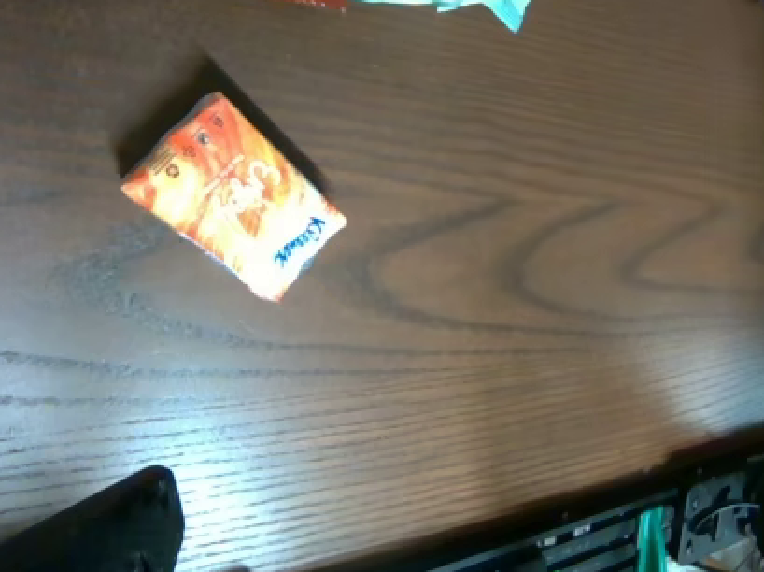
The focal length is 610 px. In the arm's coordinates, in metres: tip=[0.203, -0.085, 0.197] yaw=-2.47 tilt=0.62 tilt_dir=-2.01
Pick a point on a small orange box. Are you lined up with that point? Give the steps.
Small orange box: pixel (234, 197)
Going straight down, the gripper lands at: (208, 284)
Error right in the image: about 0.007 m
Error up in the image: about 0.039 m
Image right, in the arm's axes = (cos(yaw), sin(yaw)) = (cos(-2.47), sin(-2.47)) = (-0.783, -0.622)
Image up, in the arm's axes = (-sin(yaw), cos(yaw)) = (0.622, -0.783)
Move = error right * image right + error up * image up = 0.007 * (-0.783, -0.622) + 0.039 * (0.622, -0.783) = (0.019, -0.035) m
Target = tip + move = (0.203, -0.085) + (0.019, -0.035) = (0.222, -0.120) m
Distance to move = sqrt(0.019^2 + (-0.035)^2) = 0.040 m
Lined up (within 0.02 m)? 0.040 >= 0.02, so no
